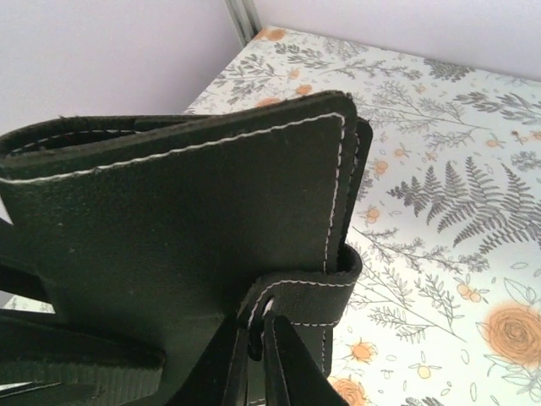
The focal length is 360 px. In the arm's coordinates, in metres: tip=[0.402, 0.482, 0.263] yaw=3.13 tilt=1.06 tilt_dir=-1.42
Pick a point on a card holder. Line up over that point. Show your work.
Card holder: at (173, 220)
Where the gripper would land: (260, 335)
Offset right in the picture ≈ -0.004 m
Offset up in the picture ≈ 0.012 m
Picture right, in the arm's axes = (cos(yaw), sin(yaw)) = (cos(3.13), sin(3.13)) = (-1.000, 0.012)
Picture up, in the arm's axes = (-sin(yaw), cos(yaw)) = (-0.012, -1.000)
Move = offset right × picture right + offset up × picture up = -0.004 × (-1.000, 0.012) + 0.012 × (-0.012, -1.000) = (0.004, -0.012) m
Target = tip + move = (0.402, 0.482) + (0.004, -0.012) = (0.406, 0.470) m
Length of the move = √(0.004² + (-0.012)²) = 0.013 m
Already lined up (within 0.02 m)? 0.013 < 0.02, so yes
